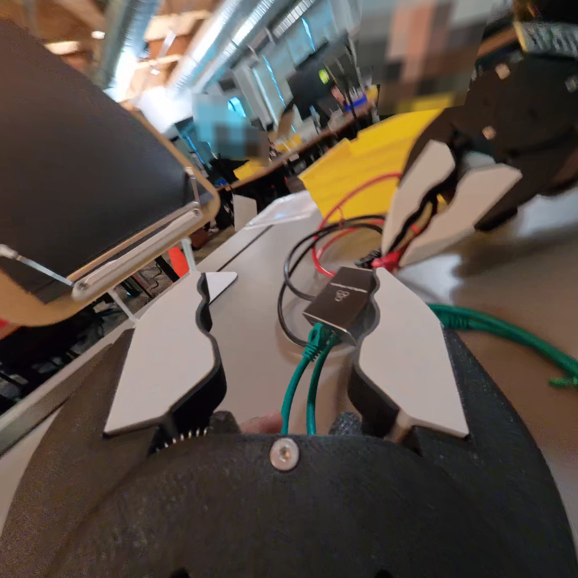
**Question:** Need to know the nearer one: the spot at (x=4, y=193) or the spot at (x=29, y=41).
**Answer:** the spot at (x=4, y=193)

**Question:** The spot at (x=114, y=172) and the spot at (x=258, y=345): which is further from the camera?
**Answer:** the spot at (x=114, y=172)

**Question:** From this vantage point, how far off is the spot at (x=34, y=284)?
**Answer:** 28.6 cm

